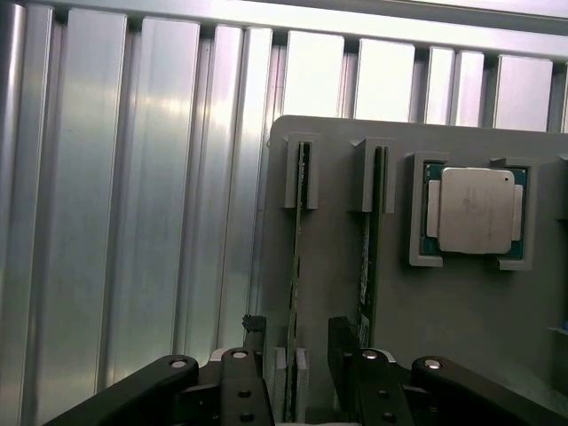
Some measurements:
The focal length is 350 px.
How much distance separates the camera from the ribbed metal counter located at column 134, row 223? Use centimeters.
19.0 cm.
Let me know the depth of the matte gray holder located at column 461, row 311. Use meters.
0.188 m.
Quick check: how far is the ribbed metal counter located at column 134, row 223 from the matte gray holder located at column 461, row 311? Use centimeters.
18.4 cm.
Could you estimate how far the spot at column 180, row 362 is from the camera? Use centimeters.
9.8 cm.
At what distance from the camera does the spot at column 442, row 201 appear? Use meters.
0.174 m.
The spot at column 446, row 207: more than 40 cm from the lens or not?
No.
